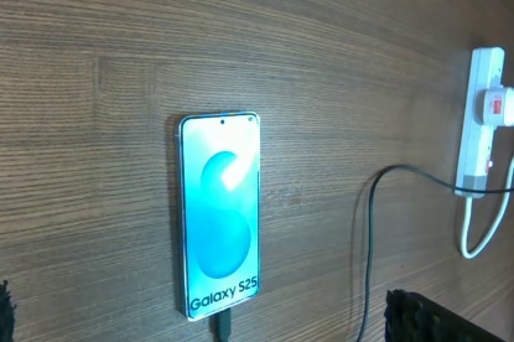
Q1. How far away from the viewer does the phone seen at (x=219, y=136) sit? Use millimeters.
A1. 278 millimeters

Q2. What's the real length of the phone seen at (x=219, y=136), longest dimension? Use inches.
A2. 5.7 inches

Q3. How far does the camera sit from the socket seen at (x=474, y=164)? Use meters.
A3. 0.546 meters

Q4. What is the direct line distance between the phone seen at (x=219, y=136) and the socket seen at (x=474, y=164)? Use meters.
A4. 0.448 meters

